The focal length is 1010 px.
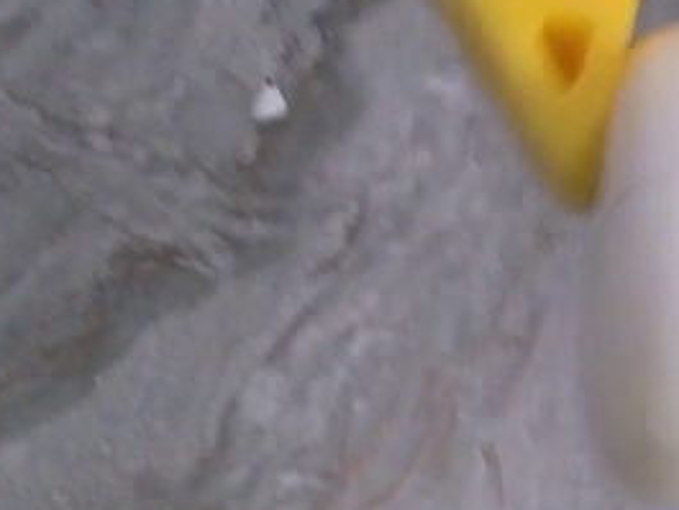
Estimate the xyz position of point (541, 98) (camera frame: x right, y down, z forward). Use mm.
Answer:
(19, -15, 93)

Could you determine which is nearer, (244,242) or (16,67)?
(244,242)

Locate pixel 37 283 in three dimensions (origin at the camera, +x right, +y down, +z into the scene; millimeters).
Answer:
(-123, 12, 438)

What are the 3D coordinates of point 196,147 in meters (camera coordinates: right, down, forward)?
(-0.063, -0.048, 0.468)

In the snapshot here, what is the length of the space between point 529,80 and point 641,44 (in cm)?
1.1

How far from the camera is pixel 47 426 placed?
0.396 meters

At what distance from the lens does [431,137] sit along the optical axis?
0.447m

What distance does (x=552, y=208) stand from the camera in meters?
0.412

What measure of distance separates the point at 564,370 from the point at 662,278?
0.296 metres

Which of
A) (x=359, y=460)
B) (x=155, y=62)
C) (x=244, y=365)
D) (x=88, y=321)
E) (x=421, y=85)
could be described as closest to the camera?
(x=359, y=460)

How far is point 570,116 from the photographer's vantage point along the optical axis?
0.093 metres

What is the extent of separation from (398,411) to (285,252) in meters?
0.090

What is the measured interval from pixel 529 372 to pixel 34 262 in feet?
0.703

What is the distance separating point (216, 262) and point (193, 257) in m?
0.011

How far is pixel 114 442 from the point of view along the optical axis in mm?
386

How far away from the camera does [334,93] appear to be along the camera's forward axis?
18.64 inches

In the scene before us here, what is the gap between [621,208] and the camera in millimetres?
84

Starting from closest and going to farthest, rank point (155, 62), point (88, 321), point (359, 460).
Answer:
point (359, 460), point (88, 321), point (155, 62)

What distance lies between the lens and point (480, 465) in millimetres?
352

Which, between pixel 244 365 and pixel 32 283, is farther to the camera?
pixel 32 283

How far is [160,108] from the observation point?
1.597ft

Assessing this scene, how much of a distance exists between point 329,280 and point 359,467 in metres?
0.083

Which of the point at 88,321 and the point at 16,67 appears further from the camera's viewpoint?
the point at 16,67
